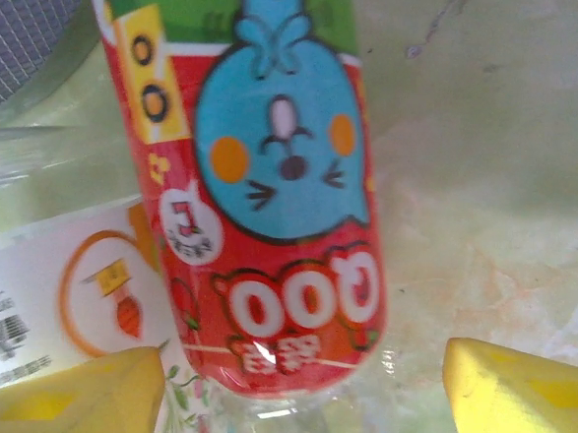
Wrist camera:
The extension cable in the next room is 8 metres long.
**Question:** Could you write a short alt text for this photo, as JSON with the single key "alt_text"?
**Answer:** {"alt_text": "An upside-down Qoo bottle with a blue cartoon character on a pale marbled surface, with two yellow gripper tips at the bottom edge"}

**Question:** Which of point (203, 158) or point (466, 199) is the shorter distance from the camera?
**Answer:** point (203, 158)

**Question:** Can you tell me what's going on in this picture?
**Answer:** A bottle with a red and green label and a blue cartoon character appears upside down on a pale green, marbled surface. To its left is a white printed item with an orange ring and a barcode, and a piece of grey mesh shows in the top corner. Two yellow gripper tips poke in at the bottom.

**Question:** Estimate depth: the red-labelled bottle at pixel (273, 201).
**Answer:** 8.2 cm

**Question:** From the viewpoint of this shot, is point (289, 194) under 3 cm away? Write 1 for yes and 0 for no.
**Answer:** 0

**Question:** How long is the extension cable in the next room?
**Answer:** 8 metres

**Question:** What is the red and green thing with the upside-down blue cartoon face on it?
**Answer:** A Qoo drink bottle

